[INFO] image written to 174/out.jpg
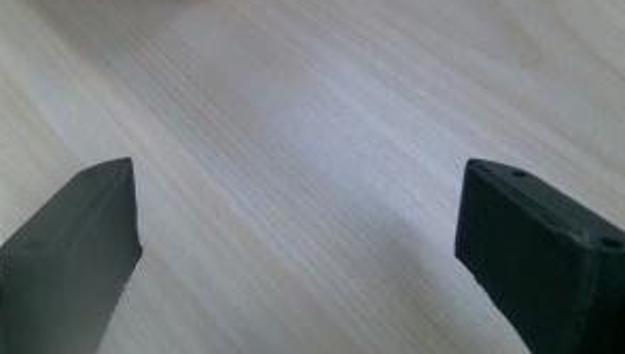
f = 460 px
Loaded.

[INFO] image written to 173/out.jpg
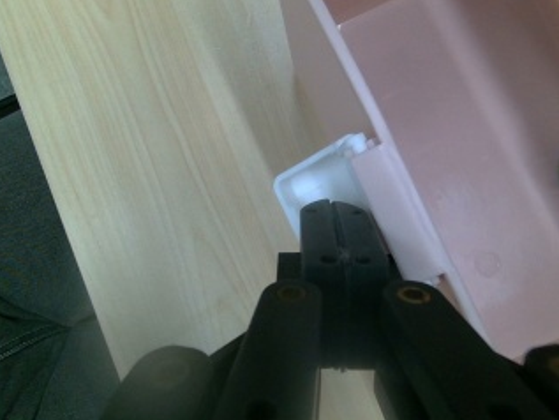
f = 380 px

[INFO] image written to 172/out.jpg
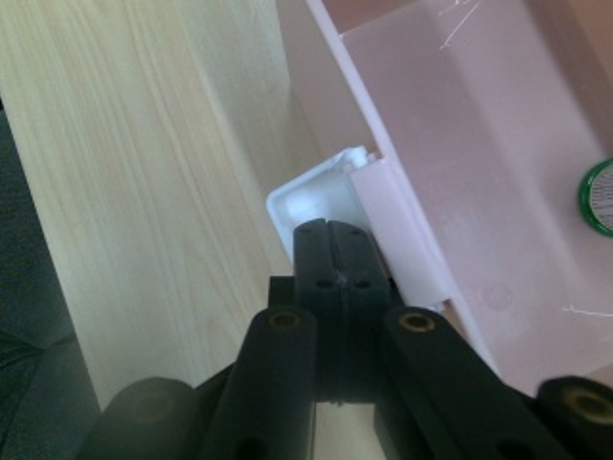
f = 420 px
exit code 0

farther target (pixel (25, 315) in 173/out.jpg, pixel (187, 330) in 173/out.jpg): pixel (25, 315) in 173/out.jpg
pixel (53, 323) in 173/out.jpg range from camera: 13.2 inches
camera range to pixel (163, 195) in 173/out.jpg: 8.6 inches
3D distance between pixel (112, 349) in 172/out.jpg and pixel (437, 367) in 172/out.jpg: 7.8 inches
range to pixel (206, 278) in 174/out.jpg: 5.8 inches
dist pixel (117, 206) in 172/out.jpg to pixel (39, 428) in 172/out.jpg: 7.6 inches
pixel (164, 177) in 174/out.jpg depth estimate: 6.1 inches
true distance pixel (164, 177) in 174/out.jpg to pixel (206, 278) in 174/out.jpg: 1.5 inches
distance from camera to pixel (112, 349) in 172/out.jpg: 8.4 inches
